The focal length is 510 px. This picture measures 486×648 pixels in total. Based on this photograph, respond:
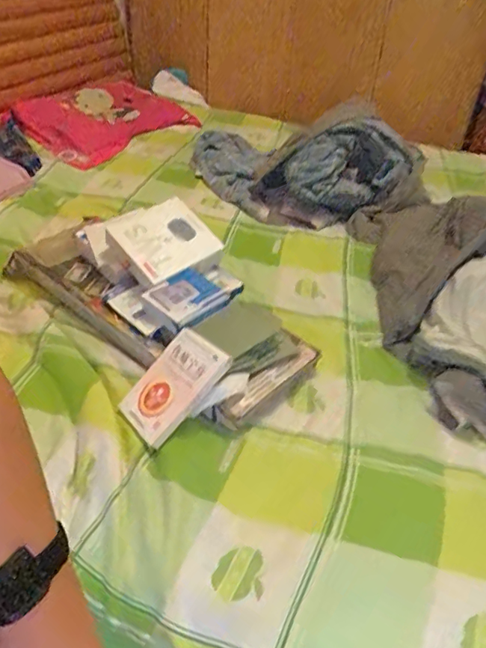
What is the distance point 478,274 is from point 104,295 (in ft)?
2.299

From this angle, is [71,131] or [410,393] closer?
[410,393]

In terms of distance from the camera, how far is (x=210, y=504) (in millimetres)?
690

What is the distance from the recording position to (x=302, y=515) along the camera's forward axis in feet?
2.411

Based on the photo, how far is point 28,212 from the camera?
1203 mm

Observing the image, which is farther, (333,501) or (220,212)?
(220,212)

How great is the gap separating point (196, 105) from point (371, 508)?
1473 mm

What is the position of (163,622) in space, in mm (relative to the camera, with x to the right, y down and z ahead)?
(-93, 349, 591)

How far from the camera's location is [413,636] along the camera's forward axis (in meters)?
0.689

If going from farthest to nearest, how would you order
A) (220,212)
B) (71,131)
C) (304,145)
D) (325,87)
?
(71,131) → (220,212) → (304,145) → (325,87)

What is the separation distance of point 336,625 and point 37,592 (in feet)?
1.866

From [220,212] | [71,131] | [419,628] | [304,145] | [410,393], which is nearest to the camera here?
[419,628]

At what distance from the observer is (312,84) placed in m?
1.105

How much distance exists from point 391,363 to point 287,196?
51.5 cm

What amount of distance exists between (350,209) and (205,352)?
24.37 inches

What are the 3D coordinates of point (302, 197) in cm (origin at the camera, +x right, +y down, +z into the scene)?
(13.9, -29.6, 118.2)

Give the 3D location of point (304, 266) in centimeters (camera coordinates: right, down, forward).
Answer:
(13.8, -13.0, 113.4)

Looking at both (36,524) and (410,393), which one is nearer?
(36,524)

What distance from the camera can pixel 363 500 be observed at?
70.5cm

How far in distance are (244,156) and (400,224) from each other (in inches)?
17.40

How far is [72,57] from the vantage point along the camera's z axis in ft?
5.408

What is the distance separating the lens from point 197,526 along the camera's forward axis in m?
0.677

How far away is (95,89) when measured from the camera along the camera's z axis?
1612 millimetres
